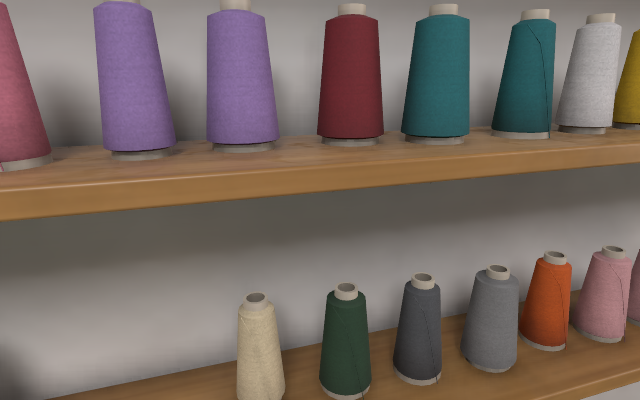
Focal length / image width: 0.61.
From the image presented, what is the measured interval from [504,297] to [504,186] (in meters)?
0.165

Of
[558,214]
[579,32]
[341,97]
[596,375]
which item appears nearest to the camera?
[341,97]

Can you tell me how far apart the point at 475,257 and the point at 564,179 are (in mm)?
167

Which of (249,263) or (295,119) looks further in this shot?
(249,263)

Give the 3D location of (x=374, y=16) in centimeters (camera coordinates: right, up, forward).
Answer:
(5.6, 19.0, 41.3)

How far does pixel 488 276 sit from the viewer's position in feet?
1.438

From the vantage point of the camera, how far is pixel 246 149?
1.044 feet

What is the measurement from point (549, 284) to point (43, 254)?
0.541 m

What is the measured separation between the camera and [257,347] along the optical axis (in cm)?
37.8

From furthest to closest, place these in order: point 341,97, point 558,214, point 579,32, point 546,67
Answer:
point 558,214 > point 579,32 > point 546,67 > point 341,97

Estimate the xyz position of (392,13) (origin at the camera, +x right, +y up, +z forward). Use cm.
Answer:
(7.6, 19.5, 41.8)

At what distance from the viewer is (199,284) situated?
43.4cm

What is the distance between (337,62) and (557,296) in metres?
0.373

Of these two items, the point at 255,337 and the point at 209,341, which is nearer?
the point at 255,337

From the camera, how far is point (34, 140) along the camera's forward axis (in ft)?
0.879

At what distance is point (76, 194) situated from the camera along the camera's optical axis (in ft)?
0.748

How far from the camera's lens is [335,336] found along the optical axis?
39.6 centimetres

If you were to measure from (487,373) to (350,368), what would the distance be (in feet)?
0.541

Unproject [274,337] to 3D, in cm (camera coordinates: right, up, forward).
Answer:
(-4.4, -13.4, 38.7)

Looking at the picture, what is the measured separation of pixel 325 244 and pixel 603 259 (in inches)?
13.34

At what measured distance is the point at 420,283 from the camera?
0.412 metres

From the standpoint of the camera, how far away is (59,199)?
22.6 centimetres
